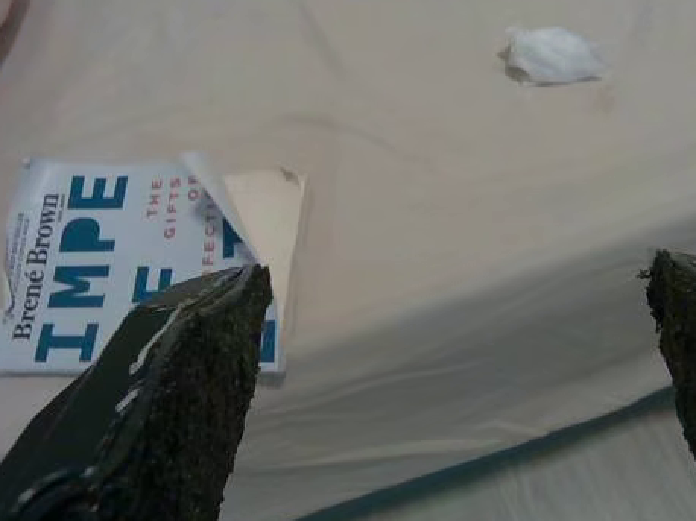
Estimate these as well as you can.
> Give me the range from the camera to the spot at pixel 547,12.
Around 48.8 cm
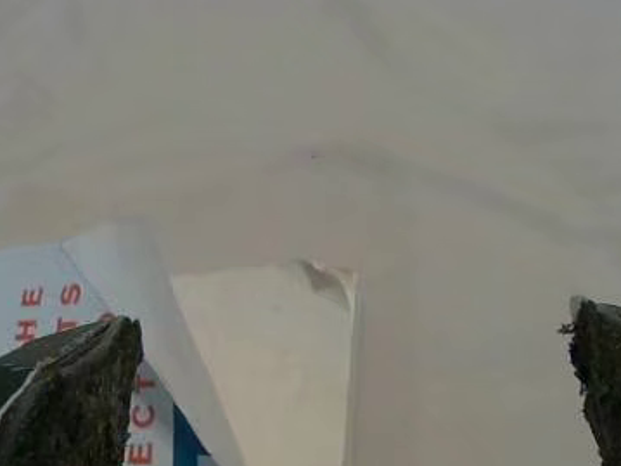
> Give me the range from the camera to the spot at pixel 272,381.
Around 19.2 cm
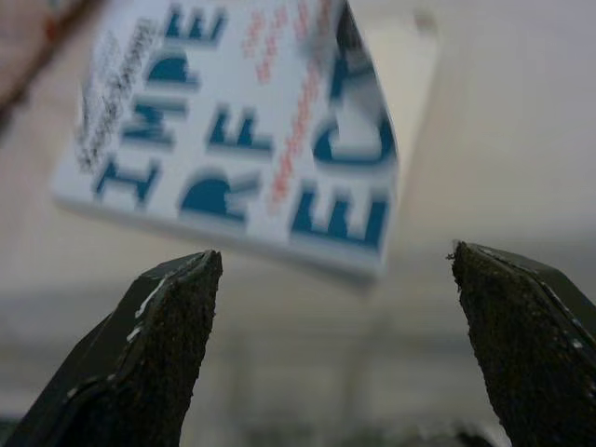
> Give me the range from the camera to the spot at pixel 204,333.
Around 9.8 cm
